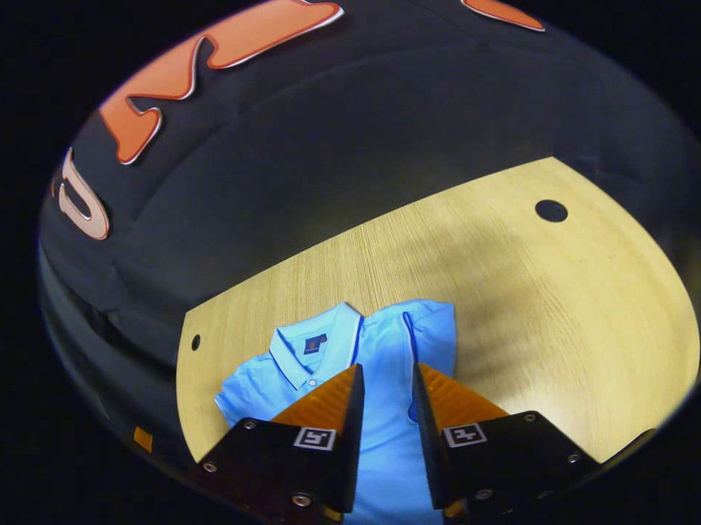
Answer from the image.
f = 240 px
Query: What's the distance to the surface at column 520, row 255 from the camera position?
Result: Roughly 234 millimeters.
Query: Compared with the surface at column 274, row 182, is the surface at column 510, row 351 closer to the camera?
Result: Yep.
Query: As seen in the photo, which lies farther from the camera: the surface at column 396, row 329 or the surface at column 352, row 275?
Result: The farther one is the surface at column 352, row 275.
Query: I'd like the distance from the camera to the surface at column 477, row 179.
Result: 339 millimeters.
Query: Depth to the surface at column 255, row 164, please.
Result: Maybe 261 millimeters.
